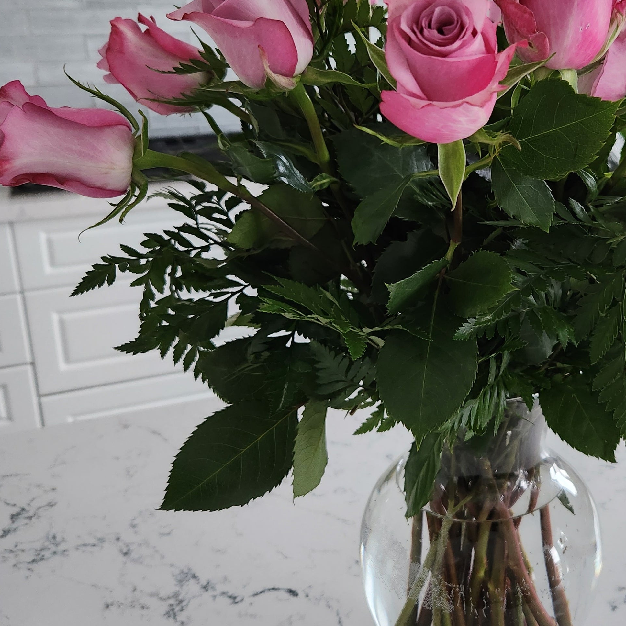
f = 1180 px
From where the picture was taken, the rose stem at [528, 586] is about eighty-five centimetres away.
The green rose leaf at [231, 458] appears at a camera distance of seventy-six centimetres.
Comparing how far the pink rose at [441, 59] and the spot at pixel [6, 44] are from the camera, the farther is the spot at pixel [6, 44].
